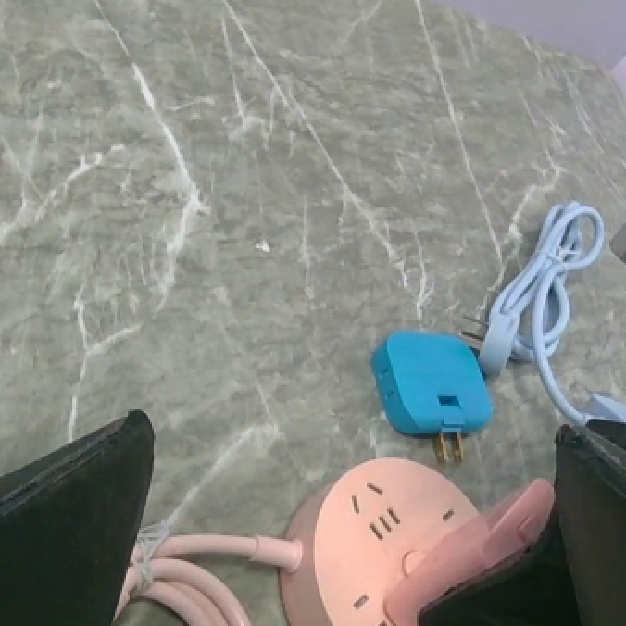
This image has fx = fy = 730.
> If a hand at the photo's centre reaches for the plug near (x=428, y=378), does it go right or left?
right
> Nudging the plug so it sits nearer the image's vertical centre line means moving it which way, left or right?
left
> In pixel coordinates with the origin at the top-left and y increasing downward, which has the larger y value: the round pink socket hub or the plug?
the round pink socket hub
